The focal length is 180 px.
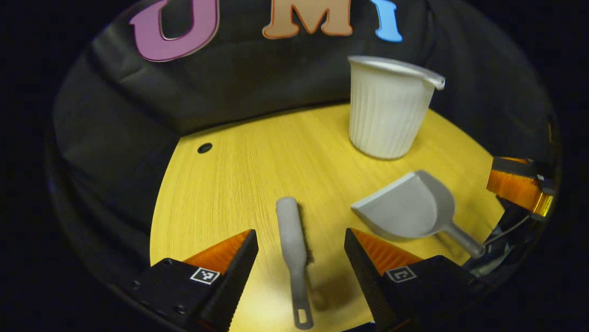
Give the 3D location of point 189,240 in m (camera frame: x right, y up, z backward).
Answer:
(-0.194, -0.155, -0.249)

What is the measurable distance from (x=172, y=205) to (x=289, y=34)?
50.0cm

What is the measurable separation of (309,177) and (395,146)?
0.187 meters

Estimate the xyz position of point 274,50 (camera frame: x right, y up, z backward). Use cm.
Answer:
(-4.9, 29.7, -31.0)

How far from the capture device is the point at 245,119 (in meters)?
0.501

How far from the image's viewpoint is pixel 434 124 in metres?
0.416

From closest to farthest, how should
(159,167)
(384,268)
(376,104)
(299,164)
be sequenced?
(384,268) → (376,104) → (299,164) → (159,167)

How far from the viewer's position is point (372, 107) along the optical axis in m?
0.262

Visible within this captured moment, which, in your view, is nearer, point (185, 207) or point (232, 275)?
point (232, 275)

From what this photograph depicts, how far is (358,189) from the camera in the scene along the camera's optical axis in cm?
29.8

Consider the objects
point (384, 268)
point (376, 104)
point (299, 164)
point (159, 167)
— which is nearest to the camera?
point (384, 268)

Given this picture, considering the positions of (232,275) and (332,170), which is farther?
(332,170)

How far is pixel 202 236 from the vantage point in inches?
10.00

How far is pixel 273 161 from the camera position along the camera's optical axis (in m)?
0.367

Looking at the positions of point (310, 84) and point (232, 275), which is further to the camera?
point (310, 84)

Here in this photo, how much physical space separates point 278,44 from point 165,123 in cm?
40.3

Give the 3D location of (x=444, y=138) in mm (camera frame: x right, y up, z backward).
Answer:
(445, 91, -367)

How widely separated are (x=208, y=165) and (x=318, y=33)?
44.1cm

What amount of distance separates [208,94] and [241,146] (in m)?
0.181

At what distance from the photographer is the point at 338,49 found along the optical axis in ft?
1.102

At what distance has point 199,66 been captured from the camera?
0.292 m

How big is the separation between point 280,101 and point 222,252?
450mm

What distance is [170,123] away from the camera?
40.8 centimetres
